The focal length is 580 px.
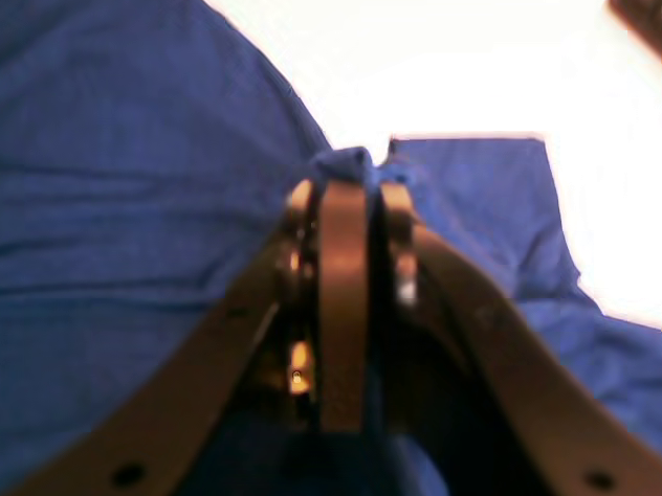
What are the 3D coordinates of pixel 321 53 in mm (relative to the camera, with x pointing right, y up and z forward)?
(-6, 132, 398)

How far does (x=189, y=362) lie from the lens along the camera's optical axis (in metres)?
0.073

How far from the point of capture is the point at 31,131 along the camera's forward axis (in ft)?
1.257

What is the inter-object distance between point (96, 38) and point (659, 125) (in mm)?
383

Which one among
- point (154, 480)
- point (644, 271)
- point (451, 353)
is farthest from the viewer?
point (644, 271)

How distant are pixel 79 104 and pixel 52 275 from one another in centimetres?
11.7

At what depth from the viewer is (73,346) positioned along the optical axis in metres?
0.335

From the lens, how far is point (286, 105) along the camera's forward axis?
384 millimetres

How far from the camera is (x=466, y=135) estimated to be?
37.4cm

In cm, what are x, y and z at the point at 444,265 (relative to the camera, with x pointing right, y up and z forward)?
(1.8, -0.3, 9.1)

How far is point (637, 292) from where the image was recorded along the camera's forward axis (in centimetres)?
33.7

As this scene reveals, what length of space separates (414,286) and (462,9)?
14.58 inches

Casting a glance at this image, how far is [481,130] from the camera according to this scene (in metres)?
0.375

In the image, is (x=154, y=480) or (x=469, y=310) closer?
(x=154, y=480)

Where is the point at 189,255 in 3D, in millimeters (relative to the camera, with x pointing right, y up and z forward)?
(-85, -5, 353)

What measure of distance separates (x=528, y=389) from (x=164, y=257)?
312 millimetres

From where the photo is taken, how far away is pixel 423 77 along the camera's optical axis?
0.390 metres

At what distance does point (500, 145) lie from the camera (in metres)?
0.371

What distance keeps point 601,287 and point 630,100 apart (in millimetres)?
134

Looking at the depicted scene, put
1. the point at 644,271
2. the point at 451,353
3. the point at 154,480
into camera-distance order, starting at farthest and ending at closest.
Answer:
the point at 644,271
the point at 451,353
the point at 154,480

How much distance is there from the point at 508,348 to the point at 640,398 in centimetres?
29.9

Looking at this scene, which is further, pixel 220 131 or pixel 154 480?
pixel 220 131

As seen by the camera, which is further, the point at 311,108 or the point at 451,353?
the point at 311,108
